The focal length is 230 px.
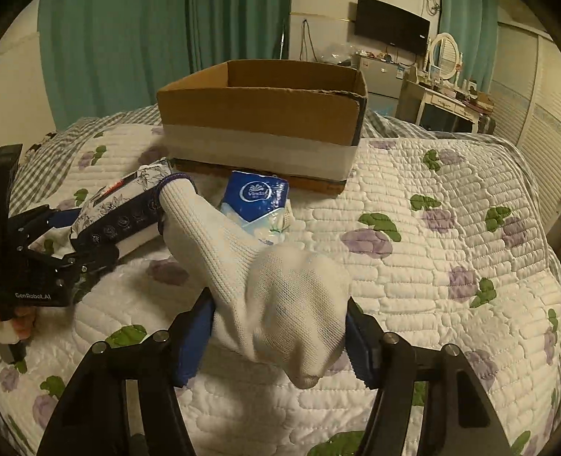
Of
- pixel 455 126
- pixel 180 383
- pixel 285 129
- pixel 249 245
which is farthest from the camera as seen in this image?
pixel 455 126

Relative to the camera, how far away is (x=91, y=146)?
284mm

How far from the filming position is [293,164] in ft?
0.688

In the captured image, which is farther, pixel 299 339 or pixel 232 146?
pixel 232 146

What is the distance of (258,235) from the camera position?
170 mm

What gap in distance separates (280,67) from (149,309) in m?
0.349

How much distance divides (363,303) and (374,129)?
324 millimetres

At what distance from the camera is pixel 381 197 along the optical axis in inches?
9.44

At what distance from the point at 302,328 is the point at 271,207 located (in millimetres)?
109

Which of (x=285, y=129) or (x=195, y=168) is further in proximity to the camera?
(x=195, y=168)

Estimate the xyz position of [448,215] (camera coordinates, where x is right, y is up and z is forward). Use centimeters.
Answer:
(20.2, 1.7, 21.6)

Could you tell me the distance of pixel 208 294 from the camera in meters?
0.098

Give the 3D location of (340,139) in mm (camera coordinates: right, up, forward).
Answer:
(52, 76, 181)

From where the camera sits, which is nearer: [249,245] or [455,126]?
[249,245]

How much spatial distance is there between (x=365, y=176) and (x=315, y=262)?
202 mm

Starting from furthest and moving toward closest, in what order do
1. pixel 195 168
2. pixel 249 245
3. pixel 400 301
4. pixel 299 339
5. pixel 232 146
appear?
pixel 195 168 → pixel 232 146 → pixel 400 301 → pixel 249 245 → pixel 299 339

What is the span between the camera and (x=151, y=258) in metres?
0.174

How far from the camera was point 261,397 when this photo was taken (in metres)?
0.113

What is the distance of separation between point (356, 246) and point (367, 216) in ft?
0.142

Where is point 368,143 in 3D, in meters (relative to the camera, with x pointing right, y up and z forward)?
(0.135, 0.130, 0.310)

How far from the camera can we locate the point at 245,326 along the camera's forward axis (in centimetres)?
9.2

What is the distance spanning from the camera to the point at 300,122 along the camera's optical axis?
0.175 meters

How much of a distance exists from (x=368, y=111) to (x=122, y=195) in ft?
1.526
